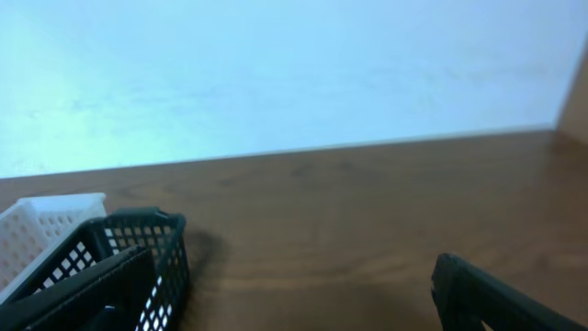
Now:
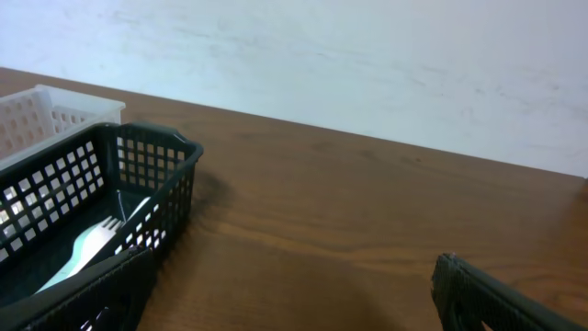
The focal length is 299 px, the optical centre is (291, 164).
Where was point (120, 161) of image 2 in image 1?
[114, 249]
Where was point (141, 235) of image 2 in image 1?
[146, 322]
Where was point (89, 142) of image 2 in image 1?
[79, 243]
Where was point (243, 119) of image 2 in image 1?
[222, 166]
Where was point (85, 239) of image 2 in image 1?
out of view
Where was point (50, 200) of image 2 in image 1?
hidden
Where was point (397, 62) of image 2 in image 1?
[348, 75]
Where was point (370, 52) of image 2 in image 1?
[321, 73]
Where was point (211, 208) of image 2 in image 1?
[210, 267]
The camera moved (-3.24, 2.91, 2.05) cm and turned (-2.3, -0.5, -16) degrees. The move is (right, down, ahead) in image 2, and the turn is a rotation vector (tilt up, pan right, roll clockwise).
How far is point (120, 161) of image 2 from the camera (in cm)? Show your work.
Same point in image 1: (114, 249)
Lens distortion: small
Without the rotation = (114, 249) rotated by (2.3, 0.5, 16) degrees = (104, 185)
Parallax in y = 185 - 161 = 24 px
Pixels from centre = 185 - 164 = 21 px
Depth = (focal length · move down - pixels from centre · move ahead) / parallax = (299 · 2.91 - 21 · 2.05) / 24 = (870.09 - 43.05) / 24 = 827.04 / 24 = 34.5 cm
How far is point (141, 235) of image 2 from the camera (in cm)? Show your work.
Same point in image 1: (146, 322)
Lens distortion: small
Without the rotation = (146, 322) rotated by (2.3, 0.5, 16) degrees = (116, 262)
Parallax in y = 262 - 235 = 27 px
Pixels from centre = 262 - 164 = 98 px
Depth = (focal length · move down - pixels from centre · move ahead) / parallax = (299 · 2.91 - 98 · 2.05) / 27 = (870.09 - 200.9) / 27 = 669.19 / 27 = 24.8 cm
